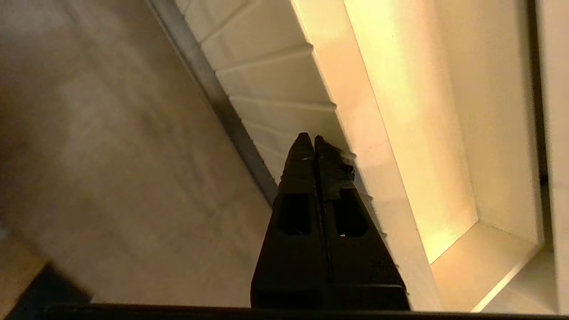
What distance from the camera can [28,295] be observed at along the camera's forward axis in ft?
1.36

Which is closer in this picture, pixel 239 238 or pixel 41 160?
pixel 41 160

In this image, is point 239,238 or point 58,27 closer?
point 58,27

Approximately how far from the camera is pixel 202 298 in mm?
542

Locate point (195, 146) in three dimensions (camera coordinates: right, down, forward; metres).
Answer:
(-0.153, -0.027, 0.487)

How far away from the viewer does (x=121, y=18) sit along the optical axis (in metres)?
0.41

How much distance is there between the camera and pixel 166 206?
19.02 inches

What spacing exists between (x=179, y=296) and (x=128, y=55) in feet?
1.37

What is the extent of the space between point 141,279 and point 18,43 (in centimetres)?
38.4

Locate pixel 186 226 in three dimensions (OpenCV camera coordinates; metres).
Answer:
(-0.174, 0.114, 0.504)

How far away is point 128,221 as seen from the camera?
46.0cm

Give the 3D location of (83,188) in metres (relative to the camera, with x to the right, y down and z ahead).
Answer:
(-0.302, 0.040, 0.425)

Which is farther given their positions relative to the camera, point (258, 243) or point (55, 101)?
point (258, 243)

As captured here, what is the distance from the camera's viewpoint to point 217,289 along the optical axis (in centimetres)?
55.2

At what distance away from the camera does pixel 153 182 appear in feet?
1.53

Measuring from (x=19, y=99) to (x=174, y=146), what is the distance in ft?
0.66

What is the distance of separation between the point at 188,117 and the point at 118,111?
3.99 inches

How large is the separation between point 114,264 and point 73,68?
12.02 inches

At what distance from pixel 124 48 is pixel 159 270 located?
1.195 feet

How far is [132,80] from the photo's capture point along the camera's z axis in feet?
1.40

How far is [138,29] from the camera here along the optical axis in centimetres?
41.9
